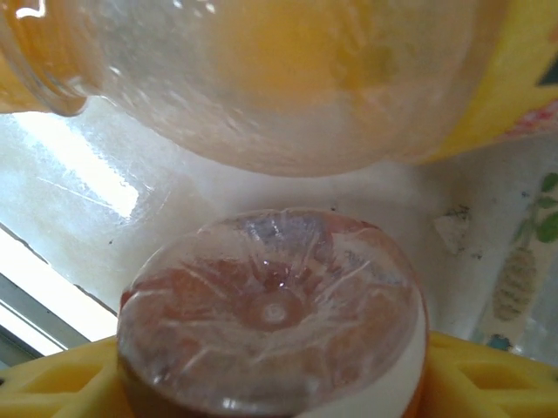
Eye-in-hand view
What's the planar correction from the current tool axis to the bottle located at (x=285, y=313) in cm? 0.0 centimetres right and 2.7 centimetres up to line up with the bottle located at (x=285, y=313).
